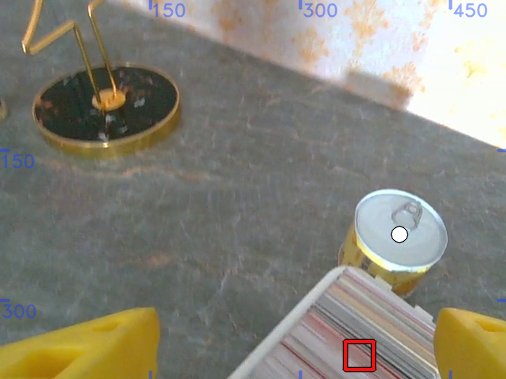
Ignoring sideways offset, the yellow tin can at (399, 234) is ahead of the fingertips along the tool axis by 174 mm.
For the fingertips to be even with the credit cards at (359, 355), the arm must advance 89 mm.
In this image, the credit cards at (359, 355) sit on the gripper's right.
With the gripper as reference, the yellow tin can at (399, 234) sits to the right.
